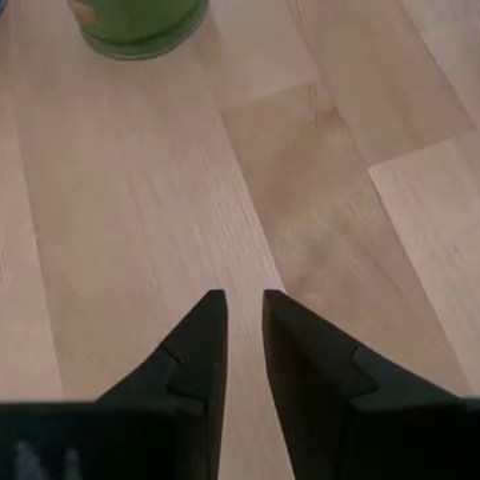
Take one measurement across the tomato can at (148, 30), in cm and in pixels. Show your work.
Real size ≈ 5.5 cm
Edge pixels: (80, 30), (195, 30)
Size in the image = 195 - 80 = 115 px
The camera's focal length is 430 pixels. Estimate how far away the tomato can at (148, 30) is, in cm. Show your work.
Distance = focal length * real size / size in the image = 430 * 5.5 / 115 = 20.6 cm
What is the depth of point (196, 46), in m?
0.206
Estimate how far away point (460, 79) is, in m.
0.181
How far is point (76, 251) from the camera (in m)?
0.182
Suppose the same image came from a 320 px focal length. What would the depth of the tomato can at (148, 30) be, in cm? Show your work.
Distance = focal length * real size / size in the image = 320 * 5.5 / 115 = 15.3 cm
